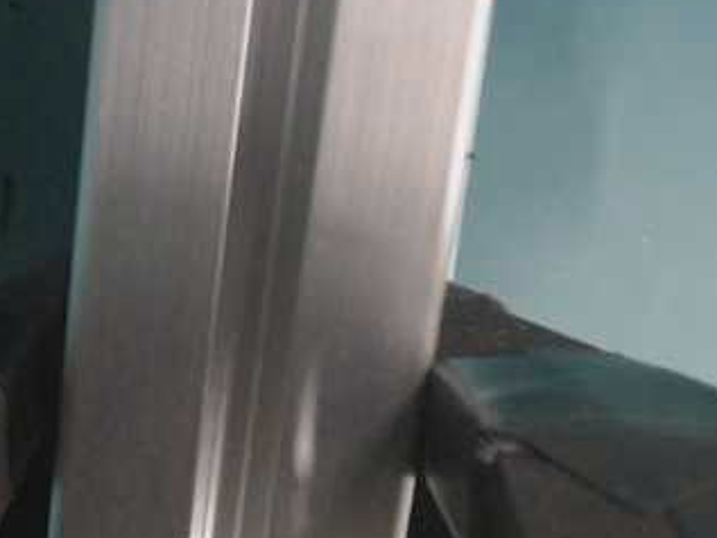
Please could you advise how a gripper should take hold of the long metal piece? Grip it firmly across its long sides
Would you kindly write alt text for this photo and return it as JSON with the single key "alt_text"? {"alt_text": "Close-up of a silvery, grooved metal bar against a teal background, with a dark angular part at the lower right."}
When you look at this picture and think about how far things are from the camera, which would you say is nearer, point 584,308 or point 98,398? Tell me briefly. In the comparison between point 584,308 and point 98,398, the closer to the camera is point 98,398.
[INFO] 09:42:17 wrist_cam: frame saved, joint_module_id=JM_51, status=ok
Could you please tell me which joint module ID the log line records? The log line records the joint module ID as JM_51.
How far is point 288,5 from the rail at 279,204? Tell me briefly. The Euclidean distance from point 288,5 to the rail at 279,204 measures 15 millimeters.
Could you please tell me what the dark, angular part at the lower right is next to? The grooved metal bar
